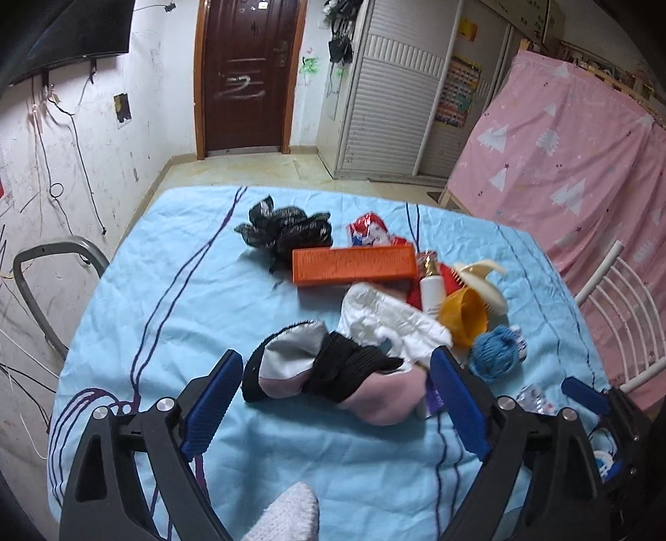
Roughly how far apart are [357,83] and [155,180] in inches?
66.17

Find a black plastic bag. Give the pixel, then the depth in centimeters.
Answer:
(287, 232), 19.0 centimeters

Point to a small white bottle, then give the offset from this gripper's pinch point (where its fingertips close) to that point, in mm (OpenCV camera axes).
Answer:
(431, 291), offset (71, -29, 48)

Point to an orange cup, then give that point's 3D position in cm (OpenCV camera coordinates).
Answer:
[464,318], at (9.1, 2.5, 16.2)

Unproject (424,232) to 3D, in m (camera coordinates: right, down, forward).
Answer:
(0.104, -0.060, 0.281)

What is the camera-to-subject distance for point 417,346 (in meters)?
0.158

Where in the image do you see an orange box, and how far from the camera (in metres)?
[354,264], 0.181 metres

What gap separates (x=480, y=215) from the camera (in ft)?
4.536

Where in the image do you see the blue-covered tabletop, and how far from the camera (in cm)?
(175,291), 17.4 cm

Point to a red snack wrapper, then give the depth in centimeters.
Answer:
[371, 228], 21.3 centimeters

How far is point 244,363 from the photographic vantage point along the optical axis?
148 millimetres

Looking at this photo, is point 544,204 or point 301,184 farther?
point 301,184

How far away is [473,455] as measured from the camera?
0.121 meters

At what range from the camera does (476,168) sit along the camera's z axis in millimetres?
1331

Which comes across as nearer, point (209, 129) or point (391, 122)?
point (391, 122)

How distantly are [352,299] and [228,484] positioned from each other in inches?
5.60

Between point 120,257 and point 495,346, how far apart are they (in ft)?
1.051

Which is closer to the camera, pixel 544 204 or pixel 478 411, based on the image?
pixel 478 411

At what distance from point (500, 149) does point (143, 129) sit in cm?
239.0

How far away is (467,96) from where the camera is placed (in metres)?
1.560

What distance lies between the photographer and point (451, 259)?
0.256 meters

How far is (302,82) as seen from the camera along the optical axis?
171.8cm

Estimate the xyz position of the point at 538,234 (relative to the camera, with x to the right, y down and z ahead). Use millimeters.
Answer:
(1091, -264, 1031)
